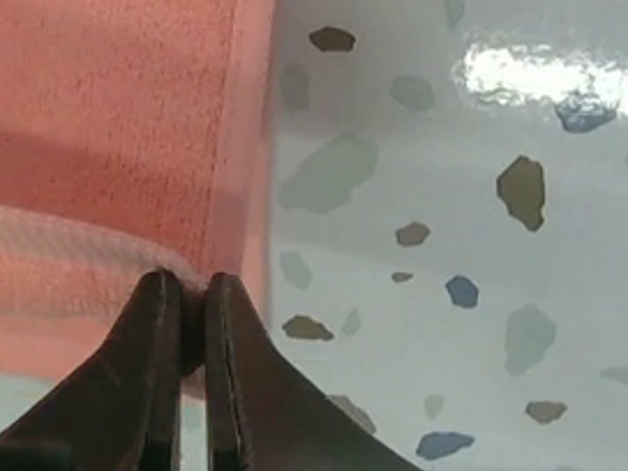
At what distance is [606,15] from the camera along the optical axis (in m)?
0.204

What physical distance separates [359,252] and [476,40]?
0.061 meters

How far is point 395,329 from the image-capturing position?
246 mm

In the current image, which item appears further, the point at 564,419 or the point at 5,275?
the point at 564,419

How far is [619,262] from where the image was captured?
0.760 ft

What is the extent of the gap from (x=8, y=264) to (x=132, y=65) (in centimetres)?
5.1

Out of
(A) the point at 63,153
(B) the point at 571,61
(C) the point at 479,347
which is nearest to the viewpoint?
(A) the point at 63,153

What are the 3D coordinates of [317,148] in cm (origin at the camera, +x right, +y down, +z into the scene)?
(0.0, -2.1, 22.4)

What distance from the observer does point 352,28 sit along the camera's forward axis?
20.9cm

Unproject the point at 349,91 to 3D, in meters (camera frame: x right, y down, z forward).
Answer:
(0.008, -0.034, 0.216)

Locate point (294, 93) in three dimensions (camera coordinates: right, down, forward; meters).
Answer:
(-0.005, -0.034, 0.217)

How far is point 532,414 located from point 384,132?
90mm

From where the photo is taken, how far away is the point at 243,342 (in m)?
0.110

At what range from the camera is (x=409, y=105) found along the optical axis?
0.217 metres

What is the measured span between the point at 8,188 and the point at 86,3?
0.145ft

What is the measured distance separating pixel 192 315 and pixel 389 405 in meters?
0.138

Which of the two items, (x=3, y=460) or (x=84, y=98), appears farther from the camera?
(x=84, y=98)

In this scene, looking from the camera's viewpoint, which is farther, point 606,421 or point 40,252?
point 606,421

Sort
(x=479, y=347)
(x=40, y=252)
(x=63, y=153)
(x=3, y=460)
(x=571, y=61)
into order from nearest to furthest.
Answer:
(x=3, y=460), (x=40, y=252), (x=63, y=153), (x=571, y=61), (x=479, y=347)

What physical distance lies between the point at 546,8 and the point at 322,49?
5.0 centimetres

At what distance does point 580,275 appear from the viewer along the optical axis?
0.234m

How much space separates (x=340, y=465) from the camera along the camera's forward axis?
0.114 feet

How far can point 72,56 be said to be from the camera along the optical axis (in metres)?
0.191
